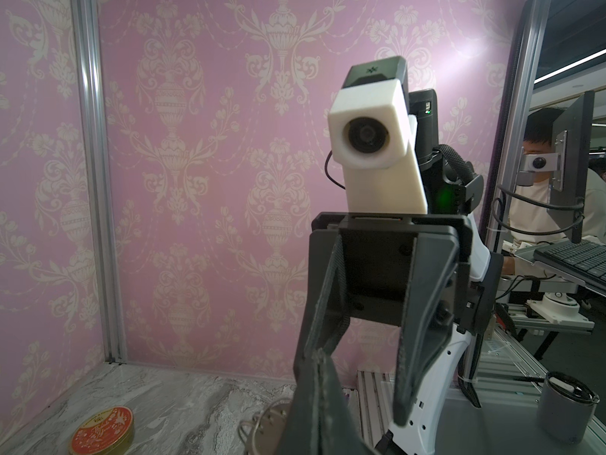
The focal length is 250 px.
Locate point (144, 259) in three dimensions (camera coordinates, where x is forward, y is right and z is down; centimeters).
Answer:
(75.7, -44.4, 8.4)

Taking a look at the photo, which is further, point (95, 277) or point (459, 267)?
point (95, 277)

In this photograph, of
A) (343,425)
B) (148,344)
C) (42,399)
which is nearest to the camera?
(343,425)

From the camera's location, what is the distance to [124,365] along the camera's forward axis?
29.67 inches

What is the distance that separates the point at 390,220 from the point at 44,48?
0.802 metres

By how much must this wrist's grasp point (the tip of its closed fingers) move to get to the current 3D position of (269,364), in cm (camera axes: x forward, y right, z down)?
(68.0, -10.1, 33.1)

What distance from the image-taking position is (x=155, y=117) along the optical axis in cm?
67.2

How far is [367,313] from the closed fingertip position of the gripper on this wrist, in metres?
0.090

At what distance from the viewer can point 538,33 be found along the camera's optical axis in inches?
19.49

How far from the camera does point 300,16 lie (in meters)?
0.579

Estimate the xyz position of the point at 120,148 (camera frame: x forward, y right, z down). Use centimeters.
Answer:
(70.1, -47.5, -19.5)

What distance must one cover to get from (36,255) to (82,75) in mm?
402

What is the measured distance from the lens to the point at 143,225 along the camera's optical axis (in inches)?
29.00

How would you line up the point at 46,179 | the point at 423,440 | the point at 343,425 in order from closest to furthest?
the point at 343,425 < the point at 423,440 < the point at 46,179

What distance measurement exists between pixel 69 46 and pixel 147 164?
278 mm

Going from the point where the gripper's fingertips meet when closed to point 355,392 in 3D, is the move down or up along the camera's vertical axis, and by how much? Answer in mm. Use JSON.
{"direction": "down", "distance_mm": 358}

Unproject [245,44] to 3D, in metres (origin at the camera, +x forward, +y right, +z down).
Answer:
(0.608, -0.134, -0.405)

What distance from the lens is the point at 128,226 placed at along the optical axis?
74.3 cm

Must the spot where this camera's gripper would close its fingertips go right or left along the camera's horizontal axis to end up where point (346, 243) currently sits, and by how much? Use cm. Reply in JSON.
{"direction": "right", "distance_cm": 2.3}

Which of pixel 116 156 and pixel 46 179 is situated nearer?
pixel 46 179

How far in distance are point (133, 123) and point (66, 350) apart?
560mm

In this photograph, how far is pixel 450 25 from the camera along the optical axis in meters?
0.538

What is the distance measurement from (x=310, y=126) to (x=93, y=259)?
0.671 metres

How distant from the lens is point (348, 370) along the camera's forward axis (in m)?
0.746

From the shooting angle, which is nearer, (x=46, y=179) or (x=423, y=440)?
(x=423, y=440)

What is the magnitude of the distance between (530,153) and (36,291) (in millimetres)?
1136

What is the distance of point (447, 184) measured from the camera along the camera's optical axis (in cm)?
23.7
